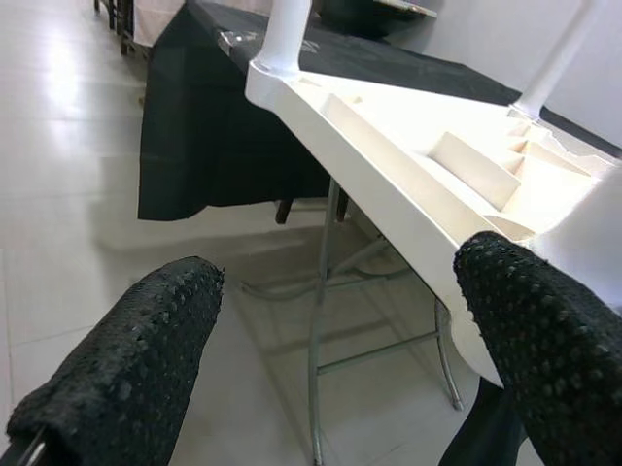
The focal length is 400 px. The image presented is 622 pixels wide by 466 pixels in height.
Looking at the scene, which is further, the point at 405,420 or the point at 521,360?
the point at 405,420

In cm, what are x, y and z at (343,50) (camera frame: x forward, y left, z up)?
(76.0, -5.4, 34.9)

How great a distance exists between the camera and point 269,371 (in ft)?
3.090

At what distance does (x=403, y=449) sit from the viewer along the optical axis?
2.906ft

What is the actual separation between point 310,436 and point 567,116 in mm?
988

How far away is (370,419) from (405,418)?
0.094 metres

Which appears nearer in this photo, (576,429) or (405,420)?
(576,429)

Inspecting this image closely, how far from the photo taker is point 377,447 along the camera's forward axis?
0.871 metres

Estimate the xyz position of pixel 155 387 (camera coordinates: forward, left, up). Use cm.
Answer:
(6.6, 2.7, -2.6)

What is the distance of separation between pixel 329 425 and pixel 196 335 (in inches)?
35.11

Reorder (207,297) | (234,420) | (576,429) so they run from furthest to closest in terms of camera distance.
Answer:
(234,420) > (207,297) > (576,429)

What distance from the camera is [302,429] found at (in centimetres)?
85.7

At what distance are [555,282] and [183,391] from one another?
74 millimetres

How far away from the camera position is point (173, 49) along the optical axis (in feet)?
2.626

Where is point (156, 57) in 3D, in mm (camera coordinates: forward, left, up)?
(823, 331, 365)

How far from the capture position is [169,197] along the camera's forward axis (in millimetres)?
963

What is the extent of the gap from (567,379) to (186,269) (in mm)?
73

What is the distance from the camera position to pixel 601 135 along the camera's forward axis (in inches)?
37.27

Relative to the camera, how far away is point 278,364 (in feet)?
3.157

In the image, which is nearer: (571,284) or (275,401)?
(571,284)

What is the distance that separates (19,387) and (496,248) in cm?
99.2

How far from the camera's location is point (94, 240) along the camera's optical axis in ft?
3.745

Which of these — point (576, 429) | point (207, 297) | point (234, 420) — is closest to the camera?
point (576, 429)
